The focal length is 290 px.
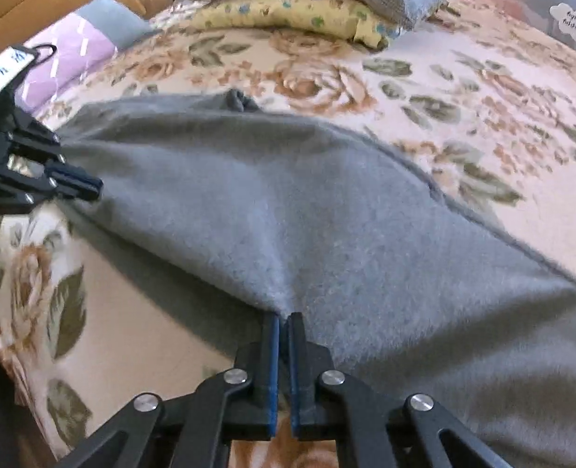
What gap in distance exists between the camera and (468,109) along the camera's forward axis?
29.2cm

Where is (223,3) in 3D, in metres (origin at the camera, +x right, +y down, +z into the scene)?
(-0.144, -0.536, 0.493)

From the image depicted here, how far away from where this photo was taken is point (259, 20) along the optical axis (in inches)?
18.48

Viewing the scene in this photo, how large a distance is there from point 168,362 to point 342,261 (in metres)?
0.133

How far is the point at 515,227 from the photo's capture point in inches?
7.87

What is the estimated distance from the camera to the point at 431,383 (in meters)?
0.130

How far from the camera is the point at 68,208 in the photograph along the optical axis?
0.878 feet

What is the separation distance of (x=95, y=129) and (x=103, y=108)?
4.7cm

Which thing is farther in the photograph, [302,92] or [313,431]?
[302,92]

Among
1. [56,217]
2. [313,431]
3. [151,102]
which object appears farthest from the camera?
[151,102]

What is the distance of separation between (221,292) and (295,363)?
116mm

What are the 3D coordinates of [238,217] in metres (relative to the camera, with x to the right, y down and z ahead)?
(-0.034, -0.012, 0.199)

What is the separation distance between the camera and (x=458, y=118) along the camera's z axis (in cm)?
28.4

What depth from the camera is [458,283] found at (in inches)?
6.17

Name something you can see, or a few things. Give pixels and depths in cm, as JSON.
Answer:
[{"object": "pants", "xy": [330, 228], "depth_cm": 18.6}]

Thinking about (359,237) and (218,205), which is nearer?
(359,237)

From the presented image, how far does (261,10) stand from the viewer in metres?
0.440

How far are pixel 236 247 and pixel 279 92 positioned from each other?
10.23 inches
